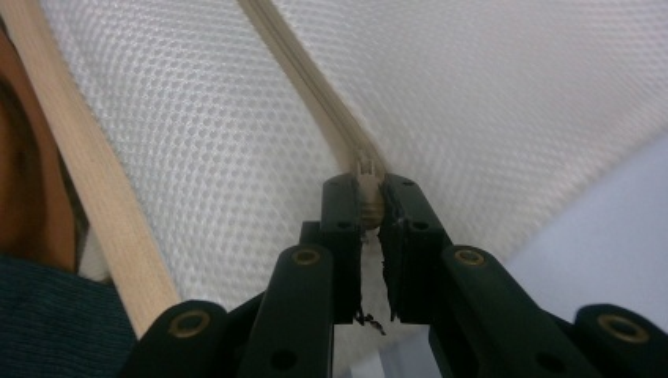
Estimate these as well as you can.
Where in the image can you see the zipper slider?
=> (367, 192)
I'm wondering how far the spot at (74, 344) is from the spot at (509, 246). Give it in centimetres. Reply in plain English.
=> The distance separating the spot at (509, 246) and the spot at (74, 344) is roughly 20.4 cm.
